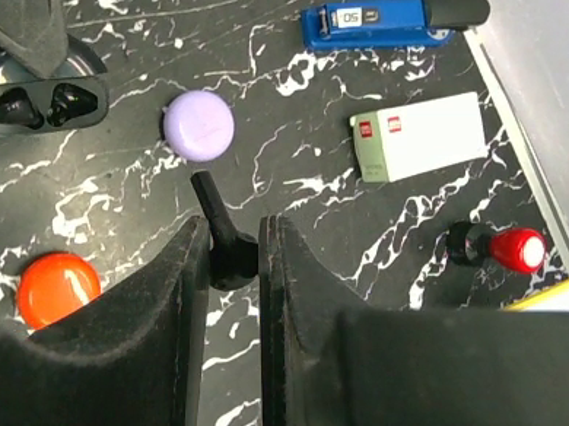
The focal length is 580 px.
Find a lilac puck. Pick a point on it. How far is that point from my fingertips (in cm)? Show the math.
Where the fingertips would meet: at (236, 224), depth ≈ 14.9 cm
Lilac puck: at (197, 118), depth ≈ 39.1 cm
Ahead = object depth - fingertip depth = 39.1 - 14.9 = 24.2 cm
Right of the fingertips ≈ -4.0 cm
Down from the fingertips ≈ -4.5 cm
Total distance = √(ahead² + right² + down²) = √(24.2² + (-4.0)² + (-4.5)²) = 24.9 cm
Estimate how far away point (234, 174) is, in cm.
42.3
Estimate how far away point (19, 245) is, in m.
0.357
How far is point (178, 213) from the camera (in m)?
0.404
